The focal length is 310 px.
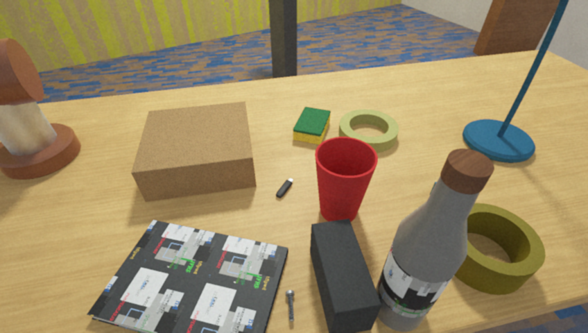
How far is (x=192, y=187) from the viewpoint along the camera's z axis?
493mm

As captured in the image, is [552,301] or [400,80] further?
[400,80]

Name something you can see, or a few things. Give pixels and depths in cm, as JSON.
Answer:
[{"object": "cup", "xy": [343, 189], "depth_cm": 39.6}, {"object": "bolt", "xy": [290, 304], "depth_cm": 36.8}]

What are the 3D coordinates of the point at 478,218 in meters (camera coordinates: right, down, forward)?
(0.253, 0.072, 0.428)

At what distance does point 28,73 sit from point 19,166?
0.498 ft

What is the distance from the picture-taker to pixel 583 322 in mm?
937

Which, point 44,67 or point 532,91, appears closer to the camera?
point 532,91

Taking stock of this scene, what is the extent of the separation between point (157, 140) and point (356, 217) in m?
0.339

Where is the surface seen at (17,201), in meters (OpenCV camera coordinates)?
(-0.442, 0.056, 0.499)

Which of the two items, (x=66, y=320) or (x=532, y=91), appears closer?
(x=66, y=320)

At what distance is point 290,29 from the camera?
145.9 cm

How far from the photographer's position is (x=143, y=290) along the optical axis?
37.6 centimetres

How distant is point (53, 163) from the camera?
536mm

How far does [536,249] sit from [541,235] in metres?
0.095

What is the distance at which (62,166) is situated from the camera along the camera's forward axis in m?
0.552

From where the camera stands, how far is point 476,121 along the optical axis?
0.625m

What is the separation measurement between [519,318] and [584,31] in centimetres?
261.6

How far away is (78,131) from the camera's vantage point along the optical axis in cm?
63.7
